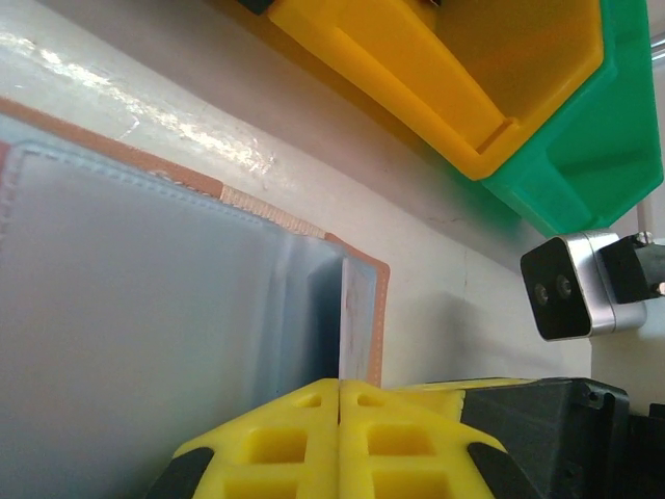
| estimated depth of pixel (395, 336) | 17.5 cm |
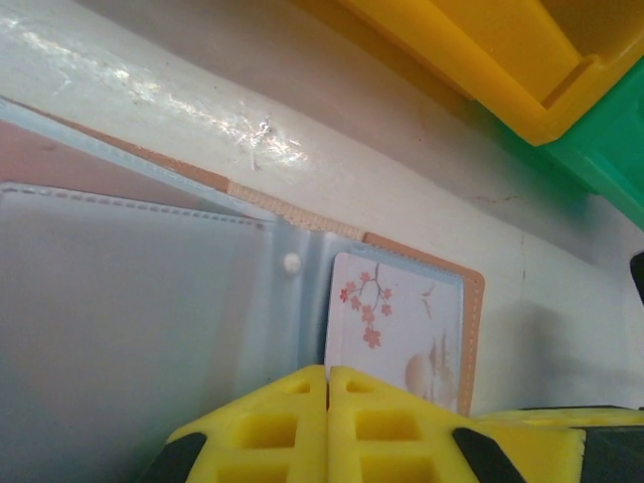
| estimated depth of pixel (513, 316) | 16.5 cm |
